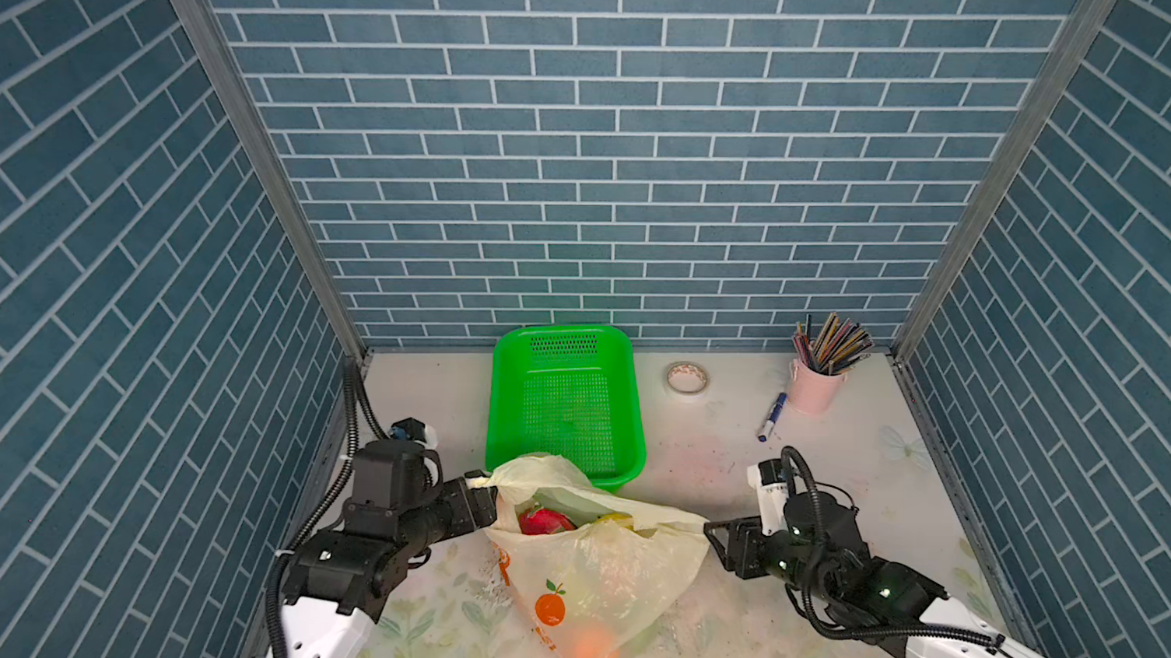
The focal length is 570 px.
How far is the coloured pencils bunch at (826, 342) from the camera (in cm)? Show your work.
True size ~ 11.9 cm
Endpoints: (803, 365), (849, 319)
Size in pixels = sqrt((849 - 803)**2 + (365 - 319)**2) = 65 px
Distance = focal length * true size / size in pixels = 570 * 11.9 / 65 = 104.4 cm
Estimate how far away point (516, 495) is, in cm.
75.6
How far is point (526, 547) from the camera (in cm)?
76.6
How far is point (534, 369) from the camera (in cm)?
117.9
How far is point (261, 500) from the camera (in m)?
0.93
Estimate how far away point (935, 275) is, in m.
1.11
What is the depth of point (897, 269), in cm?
112.1
